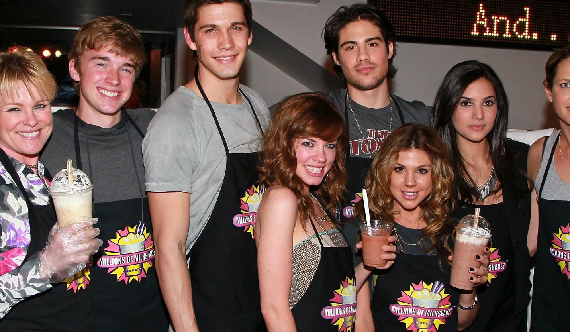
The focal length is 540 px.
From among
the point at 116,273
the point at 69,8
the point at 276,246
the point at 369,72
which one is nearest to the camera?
the point at 276,246

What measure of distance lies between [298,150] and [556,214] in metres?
1.08

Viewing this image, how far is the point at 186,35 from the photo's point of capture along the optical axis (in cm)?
205

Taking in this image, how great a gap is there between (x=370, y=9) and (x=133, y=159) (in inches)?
47.1

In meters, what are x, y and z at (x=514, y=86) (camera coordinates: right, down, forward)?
(2.04, -0.71, 4.81)

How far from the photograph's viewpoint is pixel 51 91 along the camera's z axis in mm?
1724

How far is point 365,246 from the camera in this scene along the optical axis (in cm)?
182

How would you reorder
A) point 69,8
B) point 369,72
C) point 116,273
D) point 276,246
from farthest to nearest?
point 69,8, point 369,72, point 116,273, point 276,246

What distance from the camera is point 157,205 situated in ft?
5.75

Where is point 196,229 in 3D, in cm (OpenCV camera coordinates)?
(-30, 22, 185)

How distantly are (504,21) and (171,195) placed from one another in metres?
3.60

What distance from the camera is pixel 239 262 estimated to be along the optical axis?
1.85m

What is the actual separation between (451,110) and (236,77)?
893mm

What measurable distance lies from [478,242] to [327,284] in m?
0.54

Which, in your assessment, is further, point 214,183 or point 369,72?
point 369,72

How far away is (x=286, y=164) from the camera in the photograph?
1769mm

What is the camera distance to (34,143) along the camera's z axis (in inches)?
65.0

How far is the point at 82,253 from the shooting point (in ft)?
4.72

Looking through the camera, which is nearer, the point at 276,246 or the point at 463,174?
the point at 276,246

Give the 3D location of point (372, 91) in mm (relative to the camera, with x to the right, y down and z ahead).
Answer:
(375, -318, 2332)

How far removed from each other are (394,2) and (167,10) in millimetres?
1805

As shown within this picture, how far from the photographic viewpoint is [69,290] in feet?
5.42

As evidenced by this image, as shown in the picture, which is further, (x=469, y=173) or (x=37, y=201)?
(x=469, y=173)
